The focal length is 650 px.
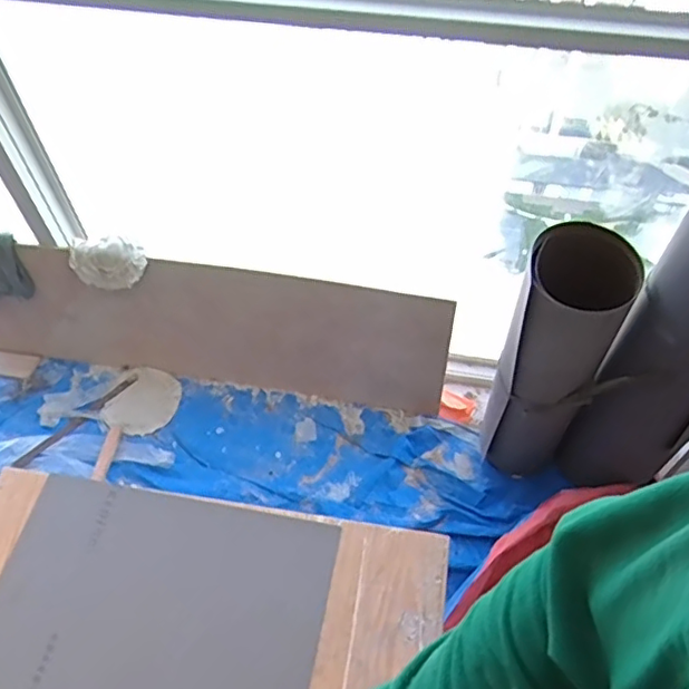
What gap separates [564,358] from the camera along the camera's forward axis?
1.169m

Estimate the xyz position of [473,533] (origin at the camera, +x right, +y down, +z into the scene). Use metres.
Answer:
(0.290, 0.426, 1.458)

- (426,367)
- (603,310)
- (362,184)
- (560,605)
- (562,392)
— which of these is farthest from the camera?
(362,184)

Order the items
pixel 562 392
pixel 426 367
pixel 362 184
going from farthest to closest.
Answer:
pixel 362 184, pixel 426 367, pixel 562 392

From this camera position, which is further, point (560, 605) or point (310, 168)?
point (310, 168)

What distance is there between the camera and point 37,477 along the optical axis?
0.868 metres

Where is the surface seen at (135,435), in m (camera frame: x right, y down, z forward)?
(-0.535, 0.232, 1.653)

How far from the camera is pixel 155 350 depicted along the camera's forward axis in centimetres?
174.6

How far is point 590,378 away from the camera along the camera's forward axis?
1.160 metres

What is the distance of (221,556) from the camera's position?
85.7cm

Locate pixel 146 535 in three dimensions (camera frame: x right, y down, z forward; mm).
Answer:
(-260, 252, 851)

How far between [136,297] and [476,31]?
0.986 metres

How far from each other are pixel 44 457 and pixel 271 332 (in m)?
0.650

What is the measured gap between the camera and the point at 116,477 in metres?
1.578

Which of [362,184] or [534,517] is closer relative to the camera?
[534,517]

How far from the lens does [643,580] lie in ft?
0.977

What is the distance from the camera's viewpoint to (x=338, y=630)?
75.7cm

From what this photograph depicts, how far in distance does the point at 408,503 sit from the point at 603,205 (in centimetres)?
79.7

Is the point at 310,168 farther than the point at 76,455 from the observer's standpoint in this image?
Yes

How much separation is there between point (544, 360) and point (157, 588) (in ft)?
2.516

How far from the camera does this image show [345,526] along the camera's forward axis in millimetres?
829

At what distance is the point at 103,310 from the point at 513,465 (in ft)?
3.609

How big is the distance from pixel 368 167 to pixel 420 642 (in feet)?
4.140
